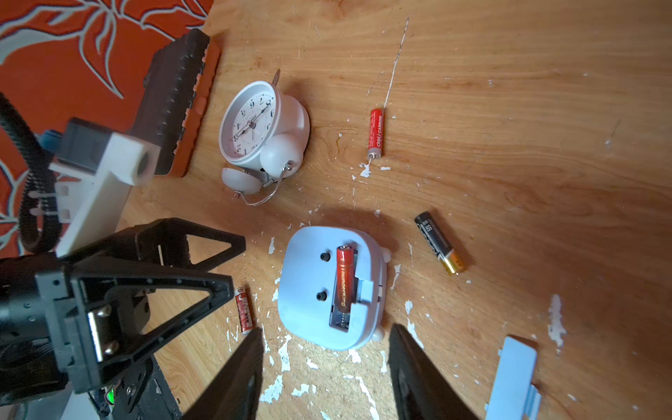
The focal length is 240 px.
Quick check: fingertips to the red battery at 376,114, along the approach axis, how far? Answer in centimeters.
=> 19.1cm.
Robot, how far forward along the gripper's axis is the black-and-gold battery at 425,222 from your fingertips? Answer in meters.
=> Close to 0.102m.
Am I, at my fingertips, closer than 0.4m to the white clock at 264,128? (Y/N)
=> Y
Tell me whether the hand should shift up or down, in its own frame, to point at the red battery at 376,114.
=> It's up in the gripper's frame.
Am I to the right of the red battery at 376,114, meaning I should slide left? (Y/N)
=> N
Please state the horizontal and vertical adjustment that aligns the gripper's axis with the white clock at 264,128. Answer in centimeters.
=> It's 7.8cm to the left and 3.8cm up.
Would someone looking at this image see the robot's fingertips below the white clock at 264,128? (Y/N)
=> Y.
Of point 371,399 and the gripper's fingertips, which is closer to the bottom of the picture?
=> Point 371,399 is closer to the bottom edge than the gripper's fingertips.
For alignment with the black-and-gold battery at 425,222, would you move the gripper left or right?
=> Easy: right.
